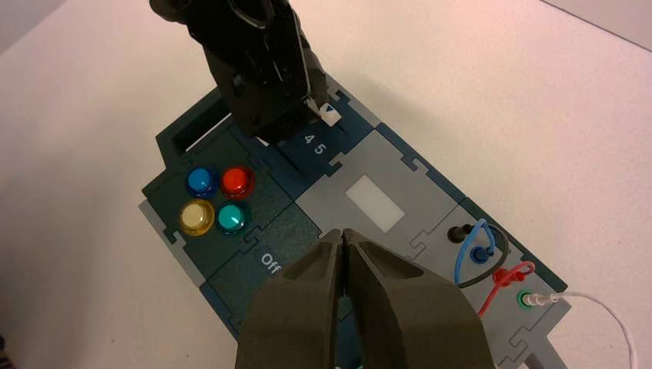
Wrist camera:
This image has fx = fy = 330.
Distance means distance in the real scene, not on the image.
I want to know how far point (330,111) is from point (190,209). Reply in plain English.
Estimated: 15.4 cm.
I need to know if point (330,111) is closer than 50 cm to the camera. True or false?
true
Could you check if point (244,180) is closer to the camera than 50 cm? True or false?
true
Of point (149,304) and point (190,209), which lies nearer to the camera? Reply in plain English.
Point (190,209) is closer.
